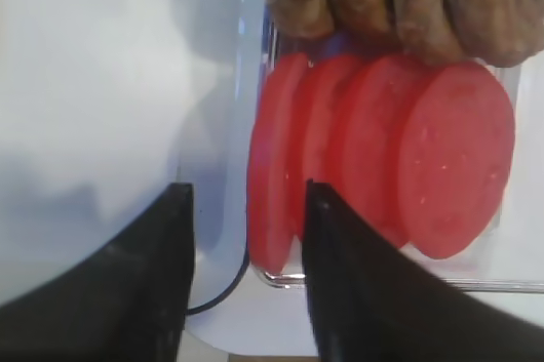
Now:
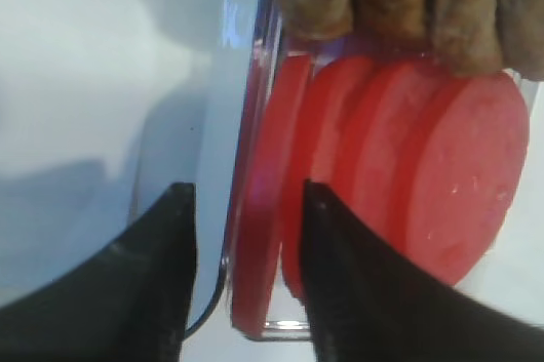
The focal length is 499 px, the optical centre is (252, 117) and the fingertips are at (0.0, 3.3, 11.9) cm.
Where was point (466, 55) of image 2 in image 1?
[426, 43]
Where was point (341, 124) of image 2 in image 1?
[331, 105]
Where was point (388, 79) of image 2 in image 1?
[368, 69]
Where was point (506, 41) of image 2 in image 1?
[458, 30]
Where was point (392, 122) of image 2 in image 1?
[377, 104]
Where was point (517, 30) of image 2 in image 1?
[464, 19]
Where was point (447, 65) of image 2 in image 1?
[415, 54]
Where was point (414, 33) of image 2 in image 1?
[381, 29]
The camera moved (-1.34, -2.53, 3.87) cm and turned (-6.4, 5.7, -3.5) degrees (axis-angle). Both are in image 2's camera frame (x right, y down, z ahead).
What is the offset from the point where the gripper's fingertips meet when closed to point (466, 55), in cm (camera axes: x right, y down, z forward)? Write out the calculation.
Match in image 1: (426, 43)
Lens distortion: small
Corrected for the turn = (426, 43) rotated by (6.4, -5.7, 3.5) degrees = (381, -3)
Disparity in x = 381 - 466 = -85 px
Pixels from centre = 381 - 252 = 129 px
Depth = (focal length * move right - pixels from centre * move ahead) / disparity = (499 * (-1.34) - 129 * 3.87) / (-85) = (-668.66 - 499.23) / (-85) = -1167.89 / (-85) = 13.7 cm
Right of the camera = (x - centre x) * depth / focal length = (466 - 252) * 13.7 / 499 = 5.9 cm
Down from the camera = (y - centre y) * depth / focal length = (55 - 117) * 13.7 / 499 = -1.7 cm
Offset = (right, down, depth) - fingertips = (5.9, -1.7, 13.7) - (0.0, 3.3, 11.9) = (5.9, -5.0, 1.8) cm
Would the fingertips close on that exact spot? no
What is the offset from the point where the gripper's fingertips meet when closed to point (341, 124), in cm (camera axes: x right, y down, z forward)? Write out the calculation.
Match in image 1: (331, 105)
Lens distortion: small
Corrected for the turn = (331, 105) rotated by (6.4, -5.7, 3.5) degrees = (283, 53)
Disparity in y = 53 - 124 = -71 px
Pixels from centre = 53 - 117 = -64 px
Depth = (focal length * move down - pixels from centre * move ahead) / disparity = (499 * (-2.53) - (-64) * 3.87) / (-71) = (-1262.47 - (-247.68)) / (-71) = -1014.79 / (-71) = 14.3 cm
Right of the camera = (x - centre x) * depth / focal length = (341 - 252) * 14.3 / 499 = 2.6 cm
Down from the camera = (y - centre y) * depth / focal length = (124 - 117) * 14.3 / 499 = 0.2 cm
Offset = (right, down, depth) - fingertips = (2.6, 0.2, 14.3) - (0.0, 3.3, 11.9) = (2.6, -3.1, 2.4) cm
Would the fingertips close on that exact spot? no
